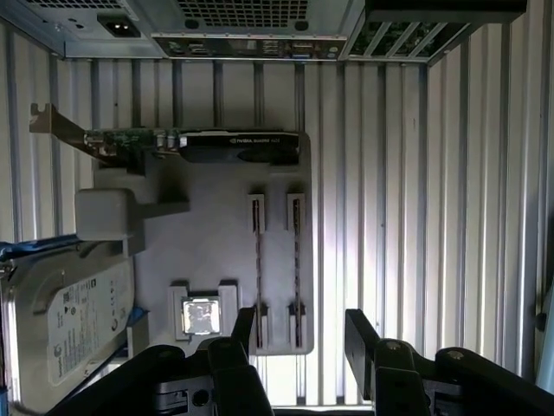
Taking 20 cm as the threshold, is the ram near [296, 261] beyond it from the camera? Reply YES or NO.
YES.

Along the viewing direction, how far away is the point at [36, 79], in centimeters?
32.3 cm.

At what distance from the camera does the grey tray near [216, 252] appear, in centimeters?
32.6 cm.

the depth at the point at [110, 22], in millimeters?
275 mm.

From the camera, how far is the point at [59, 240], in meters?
0.224 m.

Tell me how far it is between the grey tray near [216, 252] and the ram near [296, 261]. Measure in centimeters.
7.6 cm.

